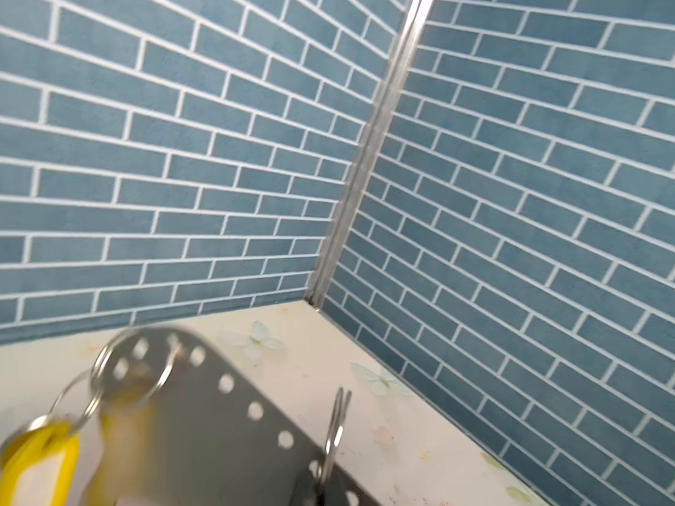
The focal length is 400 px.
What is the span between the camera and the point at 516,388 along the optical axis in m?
0.71

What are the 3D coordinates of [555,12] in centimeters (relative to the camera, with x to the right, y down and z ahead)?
(33.8, -35.2, 65.6)

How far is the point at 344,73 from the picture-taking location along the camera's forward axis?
744 millimetres

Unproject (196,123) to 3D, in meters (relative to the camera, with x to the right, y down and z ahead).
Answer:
(-0.205, -0.172, 0.570)

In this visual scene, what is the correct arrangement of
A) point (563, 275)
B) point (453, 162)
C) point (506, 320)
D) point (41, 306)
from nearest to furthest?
point (41, 306)
point (563, 275)
point (506, 320)
point (453, 162)

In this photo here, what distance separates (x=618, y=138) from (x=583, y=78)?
10.2 centimetres

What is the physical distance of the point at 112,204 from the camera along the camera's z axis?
0.53 metres

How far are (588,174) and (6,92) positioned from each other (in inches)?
29.83

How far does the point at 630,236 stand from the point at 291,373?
538 mm

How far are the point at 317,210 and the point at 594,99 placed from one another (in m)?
0.51

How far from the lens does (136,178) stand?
0.54 metres

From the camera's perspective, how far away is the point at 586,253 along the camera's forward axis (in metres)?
0.64

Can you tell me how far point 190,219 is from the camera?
0.63 meters

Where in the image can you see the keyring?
(27, 497)

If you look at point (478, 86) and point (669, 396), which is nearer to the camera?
point (669, 396)

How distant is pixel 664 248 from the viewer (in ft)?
1.91

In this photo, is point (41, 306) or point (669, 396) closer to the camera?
point (41, 306)

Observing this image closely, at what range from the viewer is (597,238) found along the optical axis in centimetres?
63.0
